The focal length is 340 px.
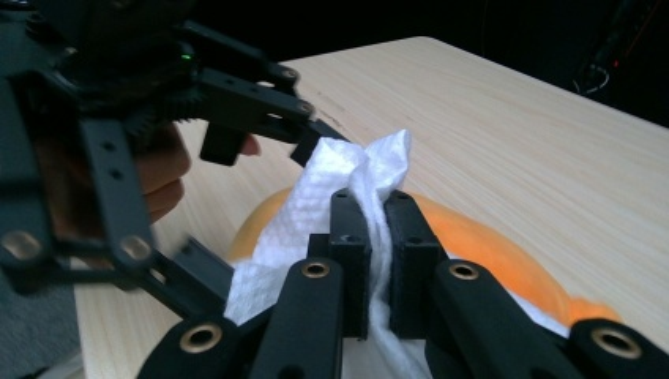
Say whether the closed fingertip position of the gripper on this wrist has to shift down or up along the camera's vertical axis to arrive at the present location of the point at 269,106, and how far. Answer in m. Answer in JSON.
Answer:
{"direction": "up", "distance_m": 0.042}

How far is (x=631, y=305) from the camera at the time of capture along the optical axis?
0.223 m

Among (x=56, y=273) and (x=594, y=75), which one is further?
(x=594, y=75)

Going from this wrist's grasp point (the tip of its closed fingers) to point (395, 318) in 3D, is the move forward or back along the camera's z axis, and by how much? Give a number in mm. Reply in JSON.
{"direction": "back", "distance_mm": 34}

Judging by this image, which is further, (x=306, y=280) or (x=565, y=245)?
(x=565, y=245)

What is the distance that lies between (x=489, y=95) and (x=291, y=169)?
0.306 metres

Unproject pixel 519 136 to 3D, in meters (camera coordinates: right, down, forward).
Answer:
(0.208, -0.059, 0.383)

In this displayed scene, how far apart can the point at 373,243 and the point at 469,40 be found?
5.233ft

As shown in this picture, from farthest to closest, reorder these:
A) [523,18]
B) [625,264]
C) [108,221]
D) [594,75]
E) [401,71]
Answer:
[594,75] > [523,18] > [401,71] > [625,264] > [108,221]

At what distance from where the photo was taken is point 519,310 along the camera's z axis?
0.057m

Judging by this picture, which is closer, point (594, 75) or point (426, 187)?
point (426, 187)

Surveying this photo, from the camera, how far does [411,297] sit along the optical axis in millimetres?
76

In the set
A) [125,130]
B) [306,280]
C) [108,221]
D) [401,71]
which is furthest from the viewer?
[401,71]

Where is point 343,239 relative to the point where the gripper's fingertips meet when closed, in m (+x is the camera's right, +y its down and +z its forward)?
(-0.007, 0.004, -0.037)

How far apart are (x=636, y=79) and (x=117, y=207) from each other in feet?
6.783

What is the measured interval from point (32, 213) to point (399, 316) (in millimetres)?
97

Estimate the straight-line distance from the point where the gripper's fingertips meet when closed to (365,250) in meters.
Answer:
0.039

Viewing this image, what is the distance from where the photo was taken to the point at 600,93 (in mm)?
1616

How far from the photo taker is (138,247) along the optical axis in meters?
0.094

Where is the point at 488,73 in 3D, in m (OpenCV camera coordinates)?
(0.236, -0.178, 0.523)

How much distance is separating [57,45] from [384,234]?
0.117m

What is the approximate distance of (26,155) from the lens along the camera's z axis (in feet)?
0.311

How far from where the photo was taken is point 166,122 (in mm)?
140

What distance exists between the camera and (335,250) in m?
0.074

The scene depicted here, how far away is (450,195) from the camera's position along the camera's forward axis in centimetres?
30.1

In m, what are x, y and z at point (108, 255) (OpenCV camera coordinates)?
(-0.060, 0.017, 0.091)

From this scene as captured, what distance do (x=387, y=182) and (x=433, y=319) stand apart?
0.039 metres
